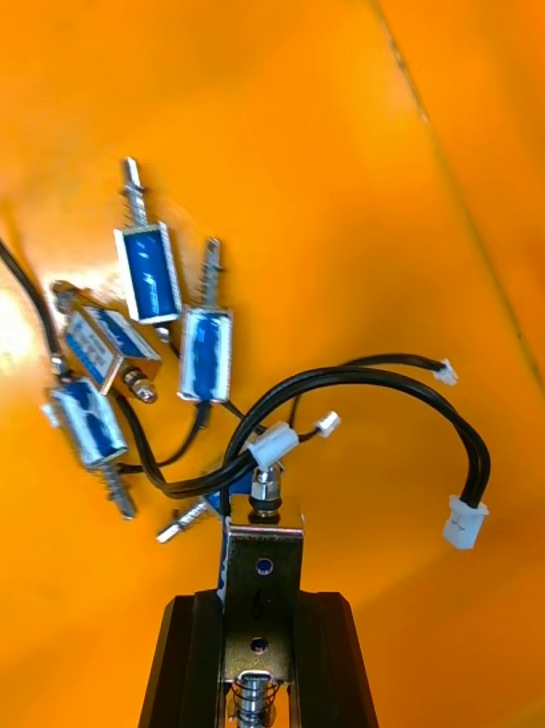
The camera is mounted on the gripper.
(1) Is the surface at (317,36) less than 10cm from the camera?
Solution: nope
(2) Is the surface at (497,650) less than 7.8cm from the camera?
Solution: nope
(3) Is the surface at (412,224) less than 10cm from the camera?
Solution: nope
